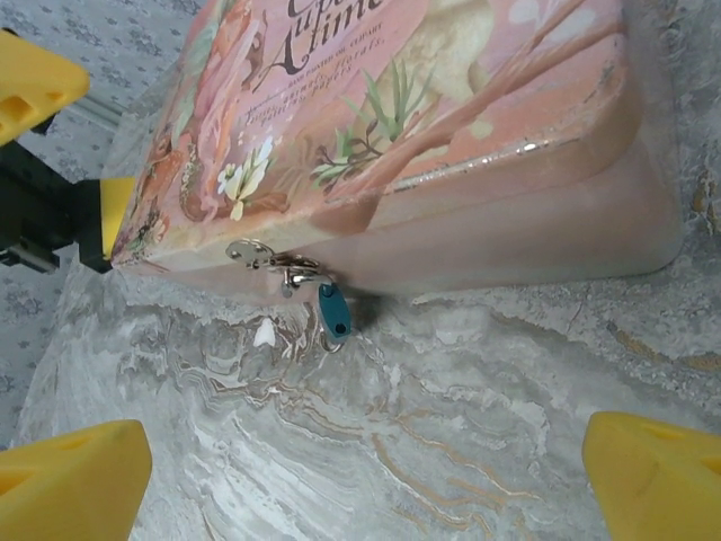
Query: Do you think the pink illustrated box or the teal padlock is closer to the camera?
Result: The pink illustrated box
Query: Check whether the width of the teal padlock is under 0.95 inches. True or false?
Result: True
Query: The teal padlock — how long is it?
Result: Around 1.1 inches
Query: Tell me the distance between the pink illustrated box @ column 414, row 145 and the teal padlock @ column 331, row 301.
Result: Around 4.0 inches
